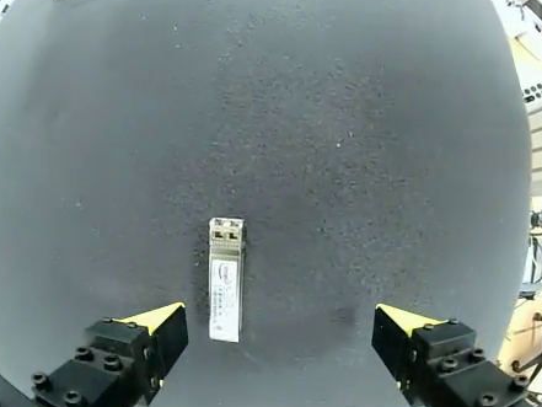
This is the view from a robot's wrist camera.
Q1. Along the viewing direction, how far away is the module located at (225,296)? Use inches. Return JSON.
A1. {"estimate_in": 4.0}

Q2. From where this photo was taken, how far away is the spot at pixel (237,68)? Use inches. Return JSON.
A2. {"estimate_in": 4.6}

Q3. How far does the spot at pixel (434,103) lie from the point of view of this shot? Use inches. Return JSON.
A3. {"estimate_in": 4.5}

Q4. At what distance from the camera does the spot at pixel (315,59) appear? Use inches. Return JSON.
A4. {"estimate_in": 4.6}

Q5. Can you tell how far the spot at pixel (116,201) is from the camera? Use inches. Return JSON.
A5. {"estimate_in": 4.5}

